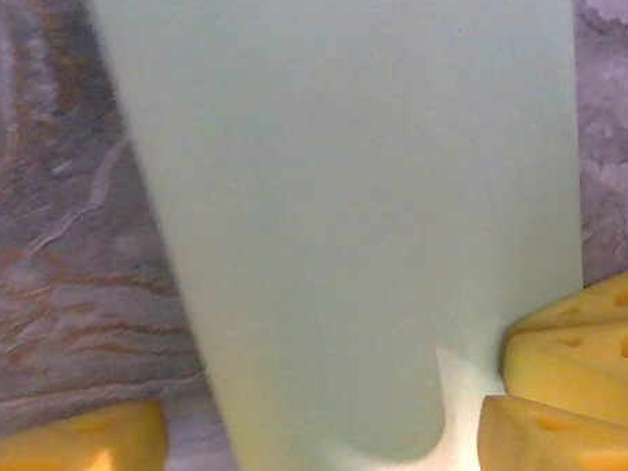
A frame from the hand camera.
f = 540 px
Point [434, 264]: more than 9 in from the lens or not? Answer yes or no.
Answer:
no
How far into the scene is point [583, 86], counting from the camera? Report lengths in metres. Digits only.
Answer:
0.11
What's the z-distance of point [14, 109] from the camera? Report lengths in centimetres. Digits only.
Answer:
7
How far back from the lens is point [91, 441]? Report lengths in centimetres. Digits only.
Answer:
8
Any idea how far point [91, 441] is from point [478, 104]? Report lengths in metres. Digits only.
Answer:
0.08
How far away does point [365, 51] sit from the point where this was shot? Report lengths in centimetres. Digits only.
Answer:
9
